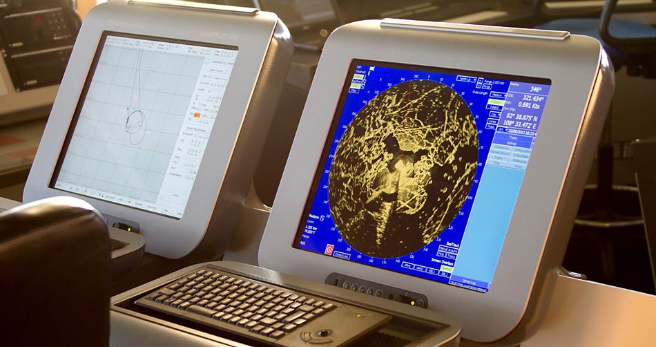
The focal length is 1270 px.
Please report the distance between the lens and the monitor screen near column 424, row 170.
around 1.9 metres
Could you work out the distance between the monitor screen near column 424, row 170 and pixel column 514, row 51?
around 0.2 metres
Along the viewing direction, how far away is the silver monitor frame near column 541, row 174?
around 1.8 metres
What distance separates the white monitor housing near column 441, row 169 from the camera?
around 1.9 metres
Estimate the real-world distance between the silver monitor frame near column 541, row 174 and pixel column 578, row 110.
around 0.1 metres
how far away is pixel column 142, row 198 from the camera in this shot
around 2.2 metres
